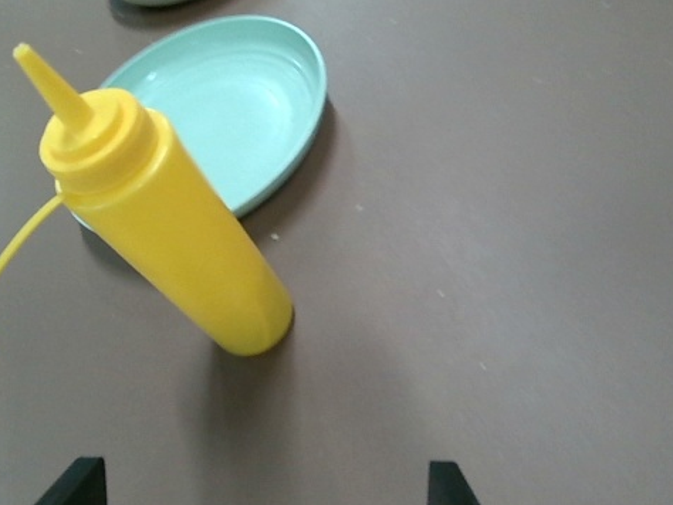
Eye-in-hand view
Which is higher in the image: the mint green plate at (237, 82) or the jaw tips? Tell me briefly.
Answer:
In the image, the mint green plate at (237, 82) appears higher than the jaw tips.
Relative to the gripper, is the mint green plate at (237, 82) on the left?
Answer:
Yes
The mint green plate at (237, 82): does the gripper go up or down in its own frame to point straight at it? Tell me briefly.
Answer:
It's up in the gripper's frame.
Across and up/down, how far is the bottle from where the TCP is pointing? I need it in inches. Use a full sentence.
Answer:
Relative to where the gripper currently aims, the bottle lies 2.0 in to the left and 3.7 in up.
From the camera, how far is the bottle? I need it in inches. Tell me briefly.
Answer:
The depth of the bottle is 6.9 in.
